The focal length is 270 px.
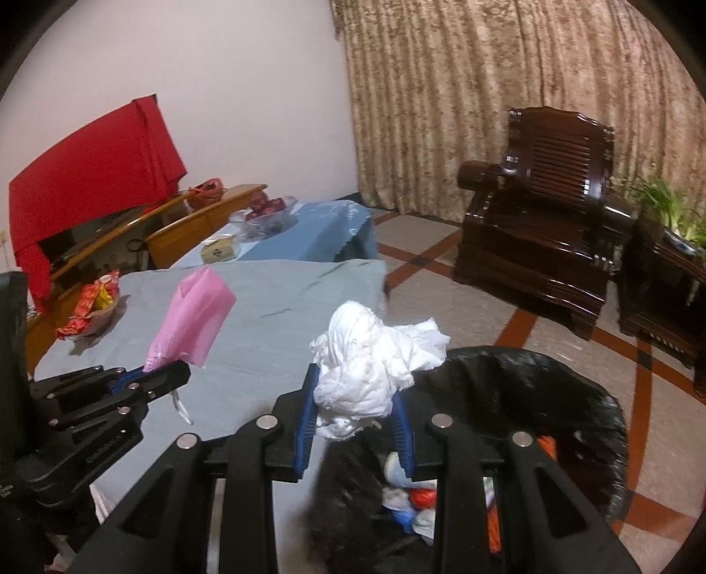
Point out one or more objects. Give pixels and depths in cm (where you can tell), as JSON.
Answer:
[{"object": "white crumpled tissue wad", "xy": [370, 357], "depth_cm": 10.0}, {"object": "snack basket", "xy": [95, 304]}]

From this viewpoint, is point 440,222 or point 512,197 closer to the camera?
point 512,197

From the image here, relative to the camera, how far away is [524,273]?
1.033m

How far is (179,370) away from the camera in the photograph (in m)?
0.154

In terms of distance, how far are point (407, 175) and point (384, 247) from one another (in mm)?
856

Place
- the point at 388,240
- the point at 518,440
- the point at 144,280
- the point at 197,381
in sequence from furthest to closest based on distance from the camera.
the point at 388,240, the point at 144,280, the point at 197,381, the point at 518,440

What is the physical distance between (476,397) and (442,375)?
6.4 cm

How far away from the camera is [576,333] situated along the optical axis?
35.93 inches

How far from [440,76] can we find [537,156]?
99.6 centimetres

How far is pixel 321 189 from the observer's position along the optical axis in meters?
2.332

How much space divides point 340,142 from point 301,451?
269.1cm

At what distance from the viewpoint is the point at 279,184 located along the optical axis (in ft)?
6.639

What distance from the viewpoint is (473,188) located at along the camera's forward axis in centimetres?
110.3

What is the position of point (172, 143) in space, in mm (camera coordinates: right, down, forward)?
(-1027, -897, 1090)

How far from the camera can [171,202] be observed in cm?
115.8

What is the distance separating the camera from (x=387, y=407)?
9.2 cm

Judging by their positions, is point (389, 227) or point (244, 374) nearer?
point (244, 374)

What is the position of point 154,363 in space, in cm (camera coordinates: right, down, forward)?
(-13.2, 4.1, 14.2)
